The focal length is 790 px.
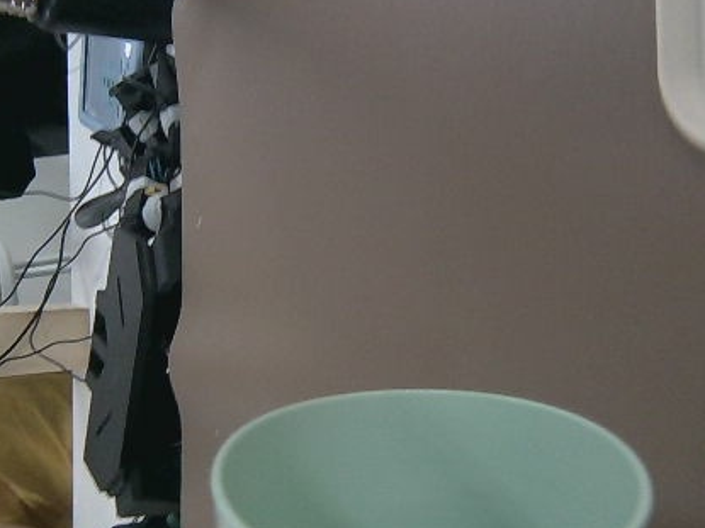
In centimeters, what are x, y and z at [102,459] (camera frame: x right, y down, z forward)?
(-25.2, 19.7, 79.8)

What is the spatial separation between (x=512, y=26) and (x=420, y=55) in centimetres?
6.3

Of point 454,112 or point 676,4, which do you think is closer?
point 676,4

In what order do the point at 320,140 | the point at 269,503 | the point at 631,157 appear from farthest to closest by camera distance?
the point at 320,140, the point at 631,157, the point at 269,503

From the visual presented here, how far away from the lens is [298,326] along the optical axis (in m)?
0.492

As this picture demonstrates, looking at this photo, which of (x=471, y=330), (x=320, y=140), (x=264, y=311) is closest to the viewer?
(x=471, y=330)

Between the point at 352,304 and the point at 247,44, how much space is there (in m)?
0.225

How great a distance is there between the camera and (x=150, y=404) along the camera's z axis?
2.496 ft

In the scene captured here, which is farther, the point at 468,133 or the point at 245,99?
the point at 245,99

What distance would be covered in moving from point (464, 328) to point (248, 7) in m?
0.314

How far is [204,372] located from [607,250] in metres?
0.414

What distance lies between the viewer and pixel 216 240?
611 millimetres

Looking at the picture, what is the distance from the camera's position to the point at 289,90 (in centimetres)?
50.3

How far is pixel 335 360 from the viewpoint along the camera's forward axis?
17.74 inches

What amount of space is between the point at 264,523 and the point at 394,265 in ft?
0.652

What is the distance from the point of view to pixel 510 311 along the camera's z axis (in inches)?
13.03

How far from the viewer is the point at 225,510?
0.205 metres

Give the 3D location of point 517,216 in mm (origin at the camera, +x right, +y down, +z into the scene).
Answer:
(69, -20, 330)

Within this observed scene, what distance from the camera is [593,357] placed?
294 millimetres

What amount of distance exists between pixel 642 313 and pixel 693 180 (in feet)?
0.161

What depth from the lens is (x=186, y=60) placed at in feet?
2.166

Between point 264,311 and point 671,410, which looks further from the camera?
point 264,311

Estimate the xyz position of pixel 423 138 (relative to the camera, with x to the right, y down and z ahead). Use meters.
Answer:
(0.035, -0.061, 0.385)
